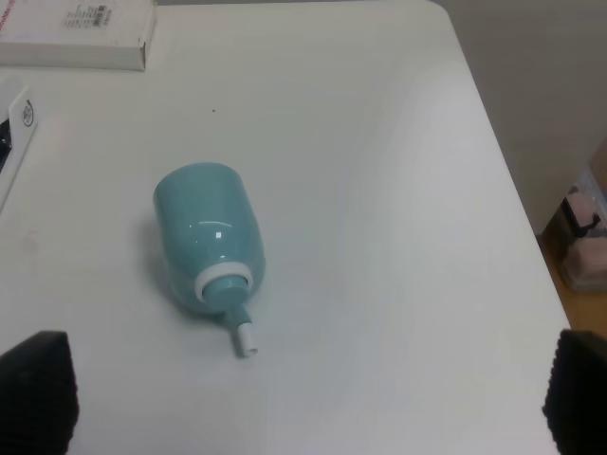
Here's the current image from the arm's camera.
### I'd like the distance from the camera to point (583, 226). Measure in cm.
It's about 159.9cm away.

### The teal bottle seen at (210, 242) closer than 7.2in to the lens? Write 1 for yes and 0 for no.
0

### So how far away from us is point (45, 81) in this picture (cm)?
54.6cm, roughly.

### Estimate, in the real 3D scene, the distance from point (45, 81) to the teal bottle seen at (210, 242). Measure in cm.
roughly 31.4cm

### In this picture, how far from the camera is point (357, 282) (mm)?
Approximately 419mm.

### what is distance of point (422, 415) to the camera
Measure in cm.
36.0cm from the camera.

